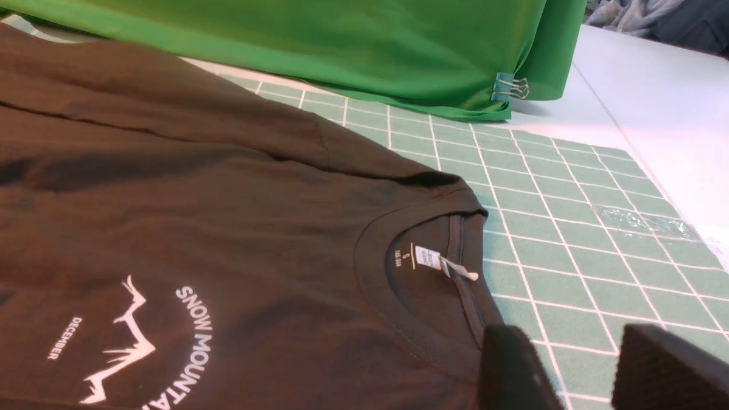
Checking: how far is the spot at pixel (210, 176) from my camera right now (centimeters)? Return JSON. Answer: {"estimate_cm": 32.3}
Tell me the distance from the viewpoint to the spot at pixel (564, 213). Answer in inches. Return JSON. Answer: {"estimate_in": 15.1}
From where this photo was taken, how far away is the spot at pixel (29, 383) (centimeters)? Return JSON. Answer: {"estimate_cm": 19.8}
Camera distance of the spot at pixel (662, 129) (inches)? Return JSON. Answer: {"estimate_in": 21.8}
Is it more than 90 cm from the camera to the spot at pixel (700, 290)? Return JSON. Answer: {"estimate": false}
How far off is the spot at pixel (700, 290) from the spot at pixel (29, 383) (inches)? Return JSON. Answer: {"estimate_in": 14.1}
